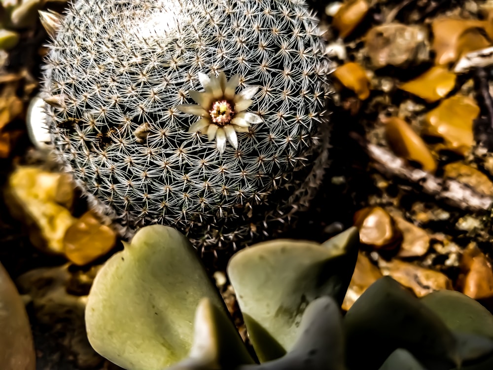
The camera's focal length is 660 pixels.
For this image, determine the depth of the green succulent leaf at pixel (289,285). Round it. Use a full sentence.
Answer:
Relative to the camera, the green succulent leaf at pixel (289,285) sits at a depth of 10 cm.
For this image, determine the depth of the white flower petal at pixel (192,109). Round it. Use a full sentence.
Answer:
Relative to the camera, the white flower petal at pixel (192,109) sits at a depth of 12 cm.
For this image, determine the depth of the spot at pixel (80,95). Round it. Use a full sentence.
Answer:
Relative to the camera, the spot at pixel (80,95) sits at a depth of 13 cm.
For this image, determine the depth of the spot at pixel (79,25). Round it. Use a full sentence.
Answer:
Relative to the camera, the spot at pixel (79,25) sits at a depth of 13 cm.
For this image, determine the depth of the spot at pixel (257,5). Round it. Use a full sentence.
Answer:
Relative to the camera, the spot at pixel (257,5) sits at a depth of 13 cm.
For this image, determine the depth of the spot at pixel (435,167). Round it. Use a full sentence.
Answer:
Relative to the camera, the spot at pixel (435,167) sits at a depth of 17 cm.
